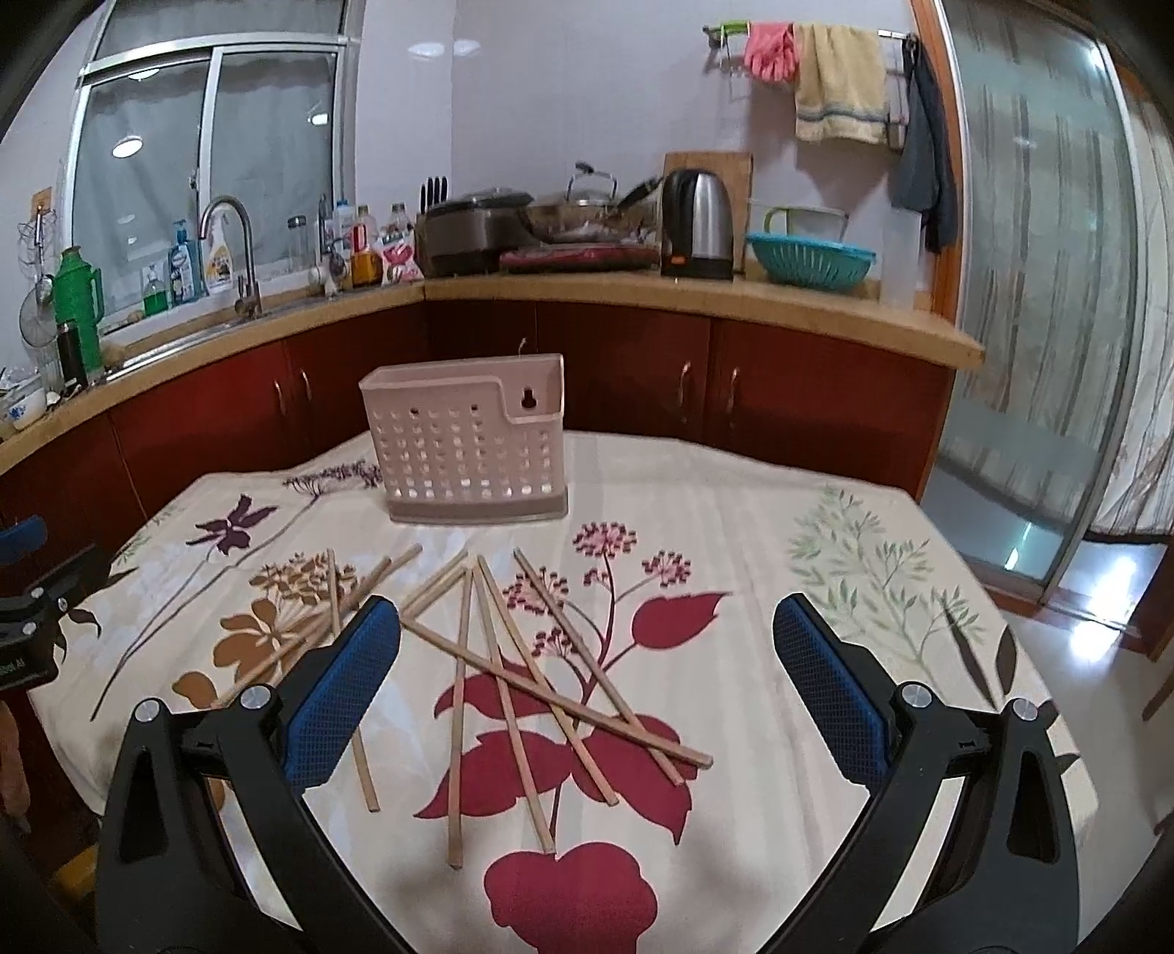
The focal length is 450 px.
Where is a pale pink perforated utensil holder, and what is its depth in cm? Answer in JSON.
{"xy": [467, 435], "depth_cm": 39.1}
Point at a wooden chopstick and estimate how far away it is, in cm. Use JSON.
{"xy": [536, 581], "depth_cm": 35.6}
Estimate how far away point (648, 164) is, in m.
1.091
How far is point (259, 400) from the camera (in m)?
0.723
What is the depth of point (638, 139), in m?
1.067
